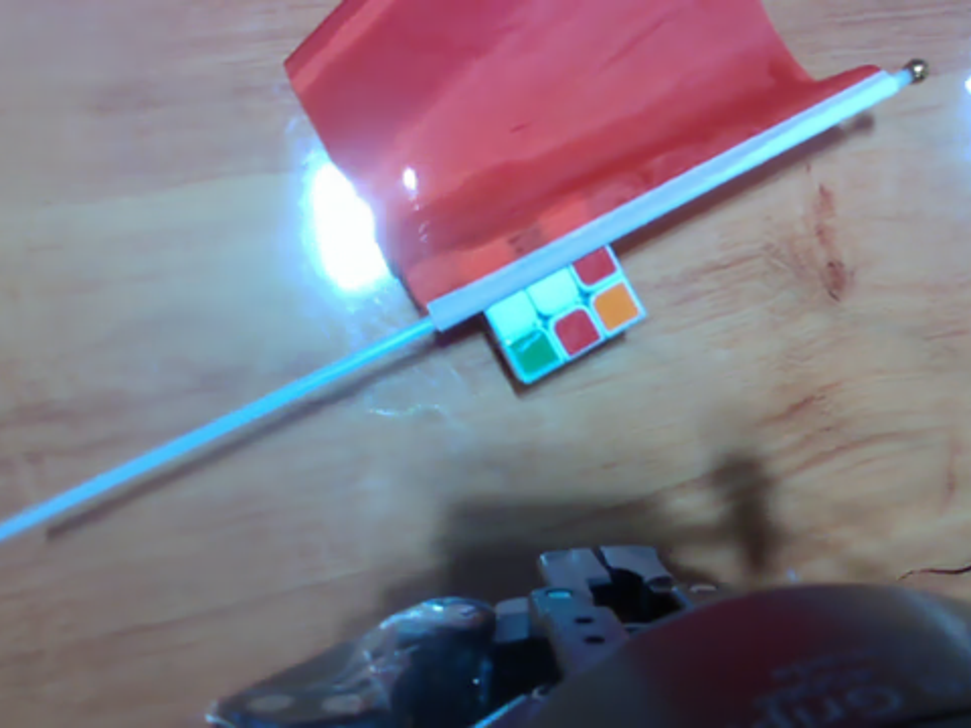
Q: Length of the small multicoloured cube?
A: About 0.055 m
